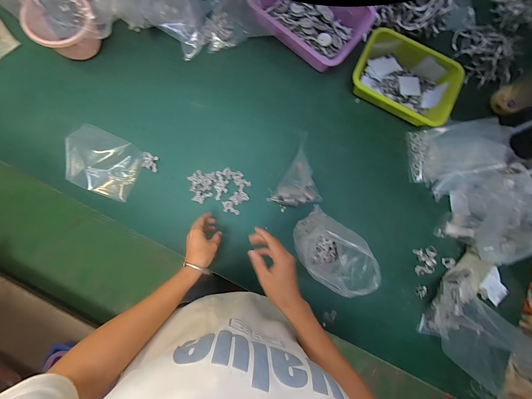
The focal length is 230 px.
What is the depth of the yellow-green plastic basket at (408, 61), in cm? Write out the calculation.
Edges: (359, 57), (455, 104)
Physical size ~ 29.4 cm
Apparent size = sqrt((455 - 359)**2 + (104 - 57)**2) = 107 px
Distance = focal length * physical size / apparent size = 230 * 29.4 / 107 = 63.2 cm
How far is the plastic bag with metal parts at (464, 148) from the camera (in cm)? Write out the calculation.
Edges: (407, 153), (523, 130)
Physical size ~ 30.7 cm
Apparent size = sqrt((523 - 407)**2 + (153 - 130)**2) = 118 px
Distance = focal length * physical size / apparent size = 230 * 30.7 / 118 = 59.8 cm
